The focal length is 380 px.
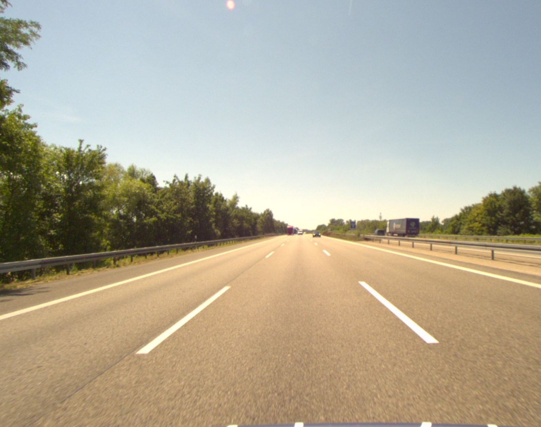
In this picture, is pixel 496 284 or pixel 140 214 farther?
pixel 140 214

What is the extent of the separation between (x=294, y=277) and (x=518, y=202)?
53.8 metres

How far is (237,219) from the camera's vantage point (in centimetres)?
7628

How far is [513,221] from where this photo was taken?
52809 mm

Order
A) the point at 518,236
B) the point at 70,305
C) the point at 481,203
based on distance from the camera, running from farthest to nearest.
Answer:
the point at 481,203, the point at 518,236, the point at 70,305

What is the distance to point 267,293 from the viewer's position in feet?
32.3

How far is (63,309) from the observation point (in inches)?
356

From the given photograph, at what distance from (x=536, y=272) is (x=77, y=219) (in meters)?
22.3

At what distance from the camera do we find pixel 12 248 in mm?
18577

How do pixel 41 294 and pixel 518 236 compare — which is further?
pixel 518 236

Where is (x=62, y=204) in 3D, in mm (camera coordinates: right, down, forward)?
(-12777, -486, 24605)

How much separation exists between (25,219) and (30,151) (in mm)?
3397

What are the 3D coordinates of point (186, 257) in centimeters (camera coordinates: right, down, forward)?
(-567, 308, 2627)

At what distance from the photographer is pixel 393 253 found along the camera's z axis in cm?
2190

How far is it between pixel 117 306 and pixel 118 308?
44cm

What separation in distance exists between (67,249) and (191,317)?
19885 millimetres

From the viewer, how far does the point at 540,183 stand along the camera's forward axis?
5250cm

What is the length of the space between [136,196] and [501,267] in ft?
104

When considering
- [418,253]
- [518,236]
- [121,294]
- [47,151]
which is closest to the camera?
[121,294]

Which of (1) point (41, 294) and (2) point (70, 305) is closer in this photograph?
(2) point (70, 305)

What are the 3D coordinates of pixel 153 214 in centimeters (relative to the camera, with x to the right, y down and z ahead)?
(-1101, 25, 3727)

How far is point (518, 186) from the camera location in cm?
5481

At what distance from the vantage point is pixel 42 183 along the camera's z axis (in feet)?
66.4
